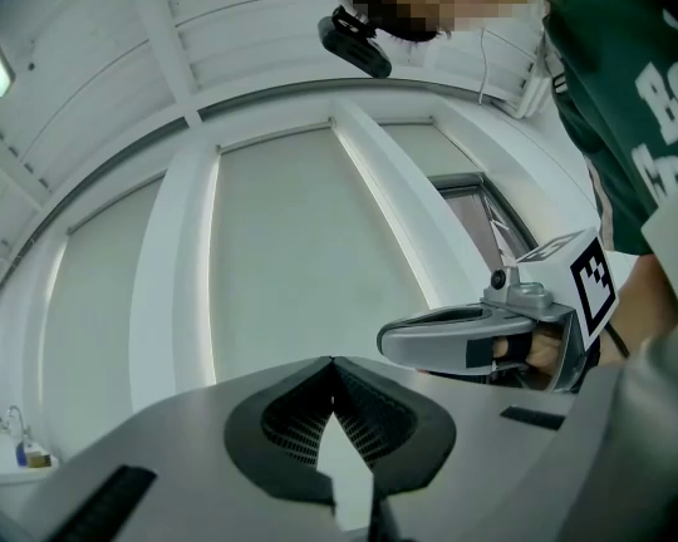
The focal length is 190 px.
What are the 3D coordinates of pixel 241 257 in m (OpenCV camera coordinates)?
(-0.364, -0.049, 0.659)

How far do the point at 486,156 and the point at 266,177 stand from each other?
1.237m

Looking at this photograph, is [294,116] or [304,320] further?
[294,116]

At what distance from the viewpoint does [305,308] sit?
59.3 cm

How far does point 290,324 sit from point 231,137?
1111 millimetres

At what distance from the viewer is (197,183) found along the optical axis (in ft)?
2.191

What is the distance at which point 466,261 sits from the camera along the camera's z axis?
17.79 inches

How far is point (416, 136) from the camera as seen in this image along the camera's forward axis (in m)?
1.024

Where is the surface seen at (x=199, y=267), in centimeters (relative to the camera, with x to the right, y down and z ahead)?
(-51.2, -1.0, 59.6)

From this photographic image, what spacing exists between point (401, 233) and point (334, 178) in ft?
1.331

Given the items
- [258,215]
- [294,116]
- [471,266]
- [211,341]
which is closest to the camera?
[471,266]

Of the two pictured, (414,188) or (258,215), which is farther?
(258,215)

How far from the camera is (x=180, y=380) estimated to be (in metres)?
0.366

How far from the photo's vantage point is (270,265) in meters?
0.648

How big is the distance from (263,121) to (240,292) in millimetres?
983

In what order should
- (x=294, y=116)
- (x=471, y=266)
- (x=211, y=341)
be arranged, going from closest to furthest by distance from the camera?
(x=471, y=266) < (x=211, y=341) < (x=294, y=116)

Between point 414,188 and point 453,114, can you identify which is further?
point 453,114

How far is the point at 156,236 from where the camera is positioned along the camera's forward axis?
51.0 cm

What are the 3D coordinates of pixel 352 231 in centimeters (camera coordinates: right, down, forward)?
(5.0, -14.8, 69.9)

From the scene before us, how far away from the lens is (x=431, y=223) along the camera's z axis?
0.512 meters

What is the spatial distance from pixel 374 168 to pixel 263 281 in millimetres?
615

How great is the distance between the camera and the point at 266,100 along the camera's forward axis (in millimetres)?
866

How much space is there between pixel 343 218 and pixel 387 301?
1.159 ft
